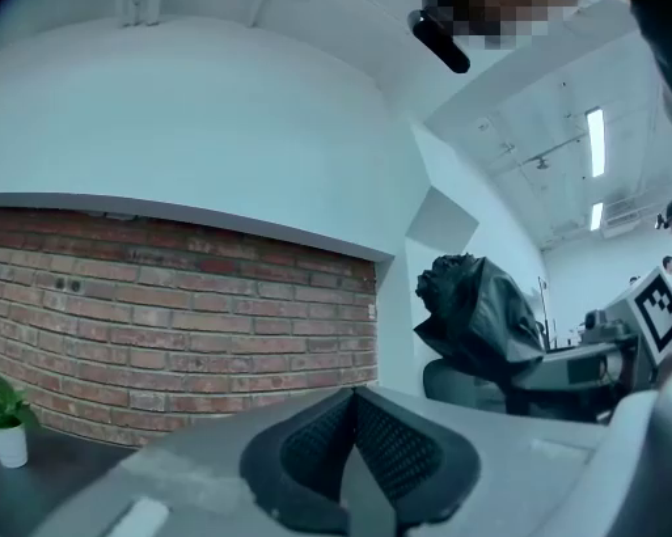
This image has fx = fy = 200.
Judge whether the point at [465, 147] lies more than 110cm away from the camera. Yes
quick q: the point at [401, 206] farther from cam than the point at [181, 282]? Yes
Camera distance of the point at [278, 189]? Use centimetres. Answer in a sentence. The point at [278, 189] sits 57.6cm from the camera.
i need the depth for the point at [177, 254]
Use centimetres. Answer in a sentence. The camera sees the point at [177, 254] at a depth of 50.7cm.
distance from camera to the point at [338, 262]? Use centimetres. Answer in a sentence. The z-distance from the camera to the point at [338, 262] is 77.1cm.
